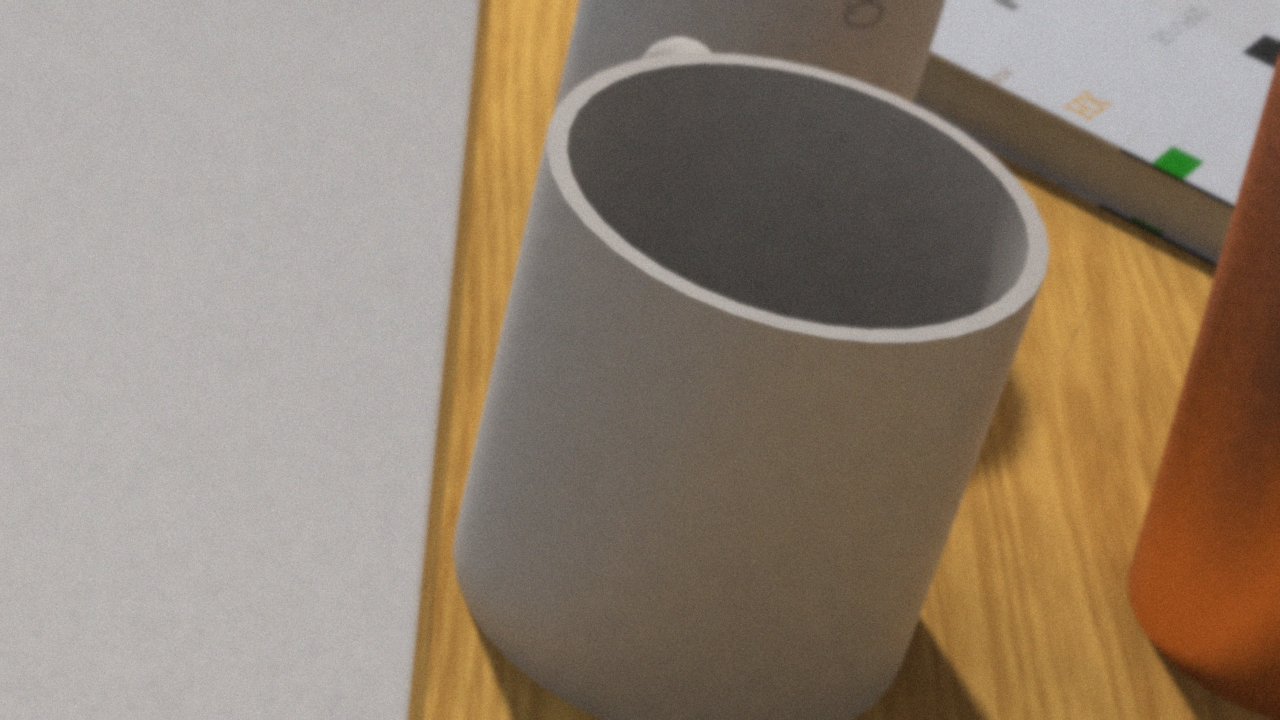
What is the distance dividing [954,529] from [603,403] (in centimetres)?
10.4

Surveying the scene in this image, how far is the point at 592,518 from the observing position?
0.384m

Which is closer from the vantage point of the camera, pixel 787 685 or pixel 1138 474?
pixel 787 685

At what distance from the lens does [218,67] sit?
2.198 metres

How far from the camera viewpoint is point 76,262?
193.8 cm

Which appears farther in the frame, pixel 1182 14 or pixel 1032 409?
pixel 1182 14

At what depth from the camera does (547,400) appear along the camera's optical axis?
1.259 feet

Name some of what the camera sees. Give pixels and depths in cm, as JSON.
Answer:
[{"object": "mug", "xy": [719, 428], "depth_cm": 36.8}]

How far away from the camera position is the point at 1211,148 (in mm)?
559

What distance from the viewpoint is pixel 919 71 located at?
507mm

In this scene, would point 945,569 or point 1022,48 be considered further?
point 1022,48

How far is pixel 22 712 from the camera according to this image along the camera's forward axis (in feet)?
5.142

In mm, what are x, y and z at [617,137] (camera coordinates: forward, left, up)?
(410, 3, 34)

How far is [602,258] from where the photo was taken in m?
0.366

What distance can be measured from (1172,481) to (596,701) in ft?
0.340

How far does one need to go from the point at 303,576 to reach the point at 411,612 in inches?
2.88

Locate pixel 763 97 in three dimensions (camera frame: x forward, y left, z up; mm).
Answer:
(418, -19, 41)

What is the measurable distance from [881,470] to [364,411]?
4.959ft
